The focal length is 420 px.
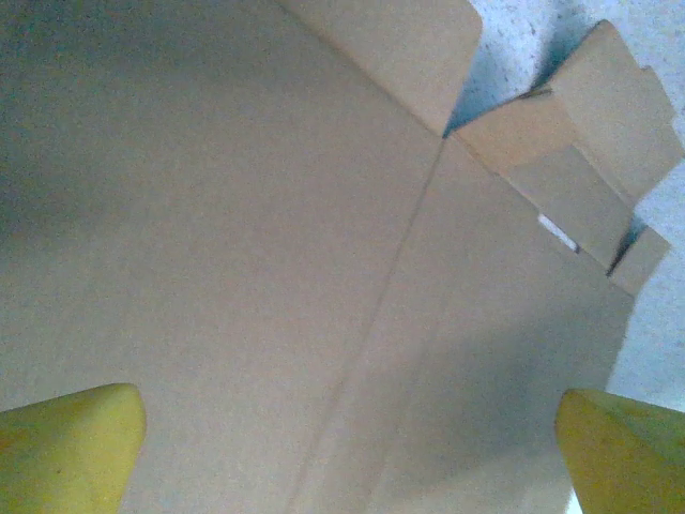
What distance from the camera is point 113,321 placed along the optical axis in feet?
0.475

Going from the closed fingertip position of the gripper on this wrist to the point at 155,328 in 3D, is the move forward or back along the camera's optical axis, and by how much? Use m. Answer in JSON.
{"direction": "forward", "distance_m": 0.060}

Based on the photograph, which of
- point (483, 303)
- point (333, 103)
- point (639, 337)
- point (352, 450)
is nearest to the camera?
point (333, 103)

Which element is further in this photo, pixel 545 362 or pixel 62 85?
pixel 545 362

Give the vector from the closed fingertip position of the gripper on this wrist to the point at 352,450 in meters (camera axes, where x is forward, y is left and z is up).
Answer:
(0.120, -0.004, -0.065)

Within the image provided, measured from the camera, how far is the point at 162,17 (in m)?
0.139

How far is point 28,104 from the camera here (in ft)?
0.405

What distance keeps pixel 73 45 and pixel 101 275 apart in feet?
0.239

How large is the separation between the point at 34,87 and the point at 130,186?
0.038 meters

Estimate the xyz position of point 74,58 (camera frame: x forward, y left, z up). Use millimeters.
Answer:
(128, 83, 61)

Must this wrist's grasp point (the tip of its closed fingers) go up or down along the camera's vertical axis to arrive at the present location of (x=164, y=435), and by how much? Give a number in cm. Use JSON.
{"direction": "down", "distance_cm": 3.5}

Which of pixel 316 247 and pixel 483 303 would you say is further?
pixel 483 303

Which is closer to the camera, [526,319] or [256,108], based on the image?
[256,108]

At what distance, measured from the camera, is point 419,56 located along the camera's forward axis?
0.650ft

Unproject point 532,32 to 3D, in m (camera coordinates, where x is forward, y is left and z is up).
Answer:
(0.239, -0.110, 0.130)

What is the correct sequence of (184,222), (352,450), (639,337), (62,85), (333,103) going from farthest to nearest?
1. (639,337)
2. (352,450)
3. (333,103)
4. (184,222)
5. (62,85)

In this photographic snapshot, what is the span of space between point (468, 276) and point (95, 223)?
187 millimetres

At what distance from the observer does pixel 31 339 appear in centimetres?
13.3

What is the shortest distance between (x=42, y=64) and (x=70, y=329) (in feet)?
0.273

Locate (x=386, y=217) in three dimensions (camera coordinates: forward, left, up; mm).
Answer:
(202, -21, 19)

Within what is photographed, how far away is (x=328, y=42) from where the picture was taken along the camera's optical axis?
0.172 metres

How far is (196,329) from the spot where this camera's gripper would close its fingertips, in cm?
8.9

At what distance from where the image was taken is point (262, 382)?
0.589 feet

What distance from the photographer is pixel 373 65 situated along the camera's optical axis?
0.608ft

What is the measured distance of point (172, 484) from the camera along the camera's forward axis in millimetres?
165

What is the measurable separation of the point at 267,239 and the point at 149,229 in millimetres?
45

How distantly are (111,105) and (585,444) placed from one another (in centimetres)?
16.0
